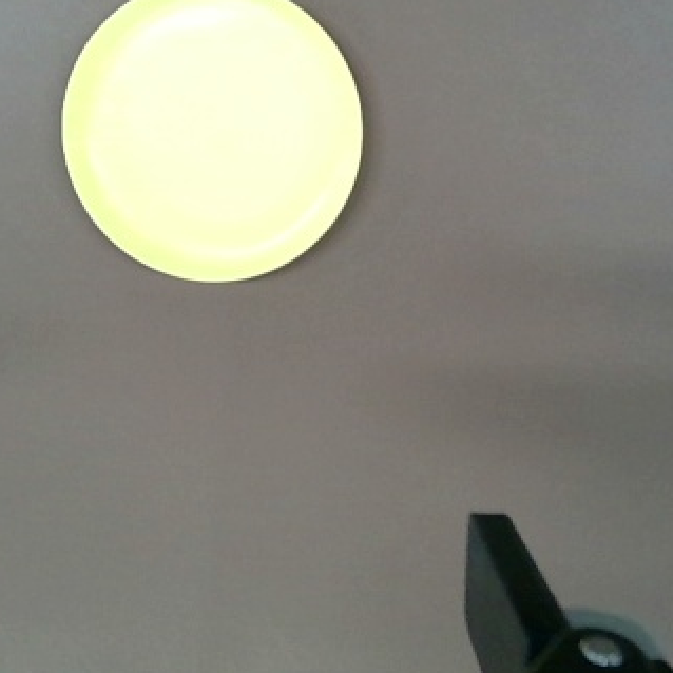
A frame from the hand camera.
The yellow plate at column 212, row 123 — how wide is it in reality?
About 185mm.
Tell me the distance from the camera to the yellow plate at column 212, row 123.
About 512mm.
